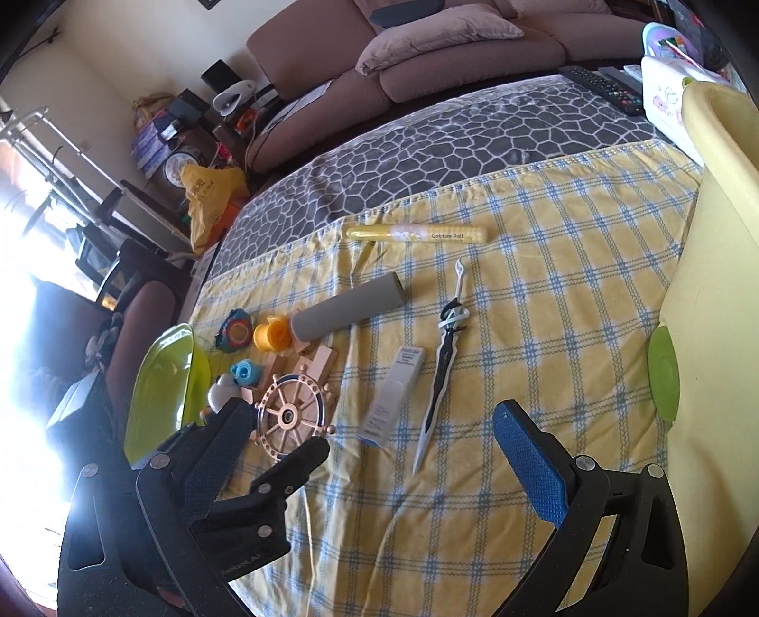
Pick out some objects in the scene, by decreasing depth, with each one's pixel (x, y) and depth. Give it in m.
1. yellow plastic bag: [209, 191], 0.869 m
2. green plastic bowl: [173, 383], 0.380 m
3. orange plastic toy: [275, 336], 0.268 m
4. blue plastic toy: [246, 373], 0.259 m
5. yellow tube: [407, 233], 0.258 m
6. gray cylinder: [385, 293], 0.227 m
7. black and white toy sword: [453, 313], 0.206 m
8. white rectangular box: [396, 387], 0.201 m

